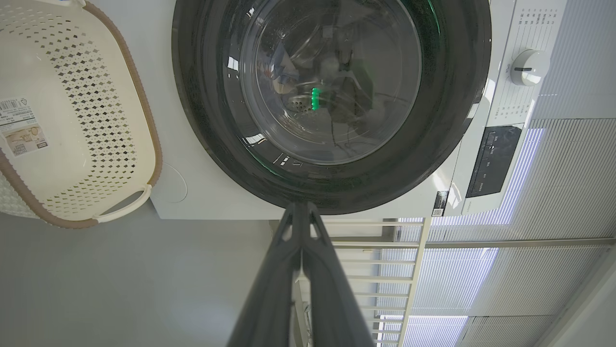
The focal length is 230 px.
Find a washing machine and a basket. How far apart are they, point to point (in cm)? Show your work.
Washing machine: at (353, 109), depth ≈ 39.8 cm
Basket: at (82, 159), depth ≈ 39.4 cm
Offset in the image plane ≈ 47.8 cm
Depth offset = 39.8 − 39.4 = 0.4 cm
Total distance = √(offset in the image plane² + depth offset²) = √(47.8² + 0.4²) = 47.8 cm
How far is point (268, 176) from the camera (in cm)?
40.8
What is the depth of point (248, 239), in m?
1.14
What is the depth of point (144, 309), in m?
0.51
